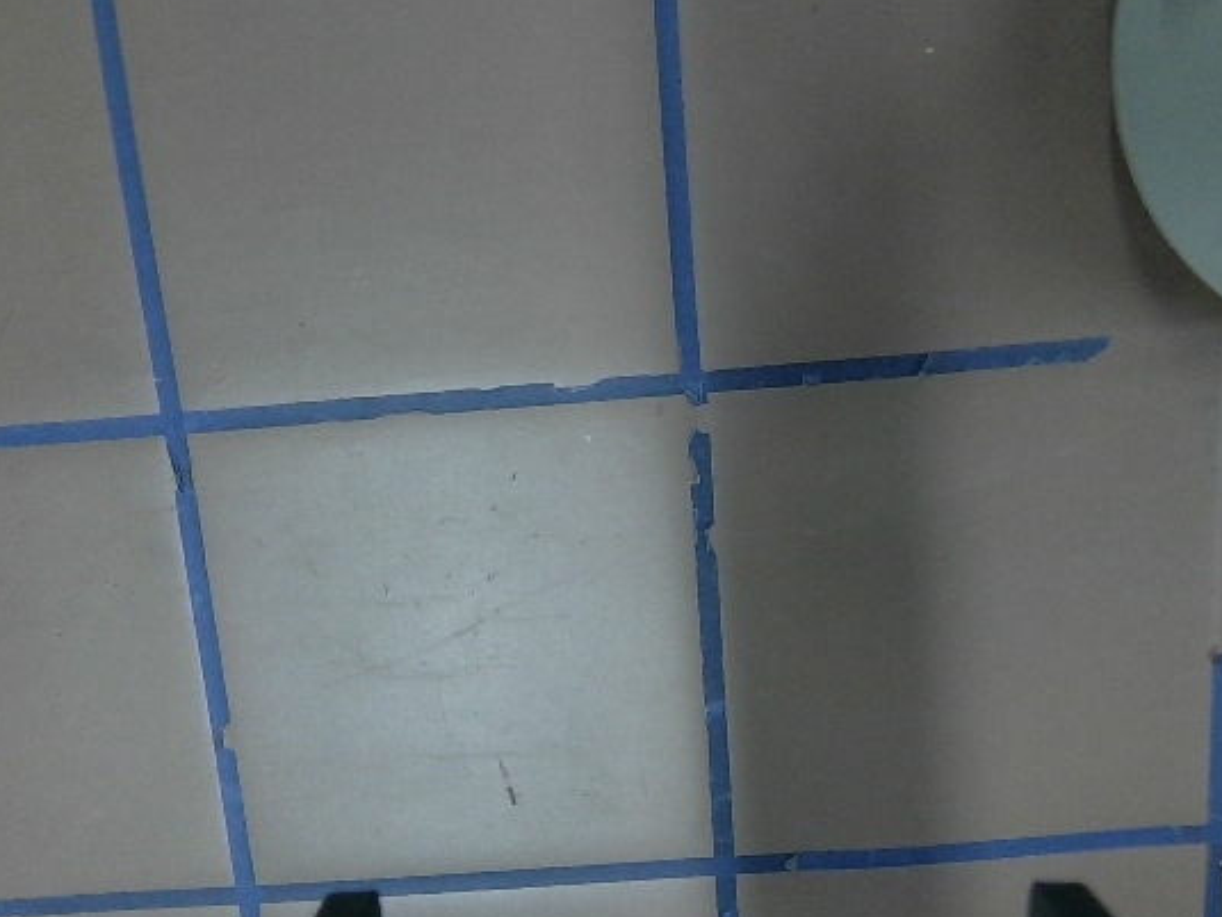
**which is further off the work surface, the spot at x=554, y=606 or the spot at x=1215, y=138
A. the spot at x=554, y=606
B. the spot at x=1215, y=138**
B. the spot at x=1215, y=138

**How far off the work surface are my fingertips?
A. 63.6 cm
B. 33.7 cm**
B. 33.7 cm

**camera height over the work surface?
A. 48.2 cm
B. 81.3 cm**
A. 48.2 cm

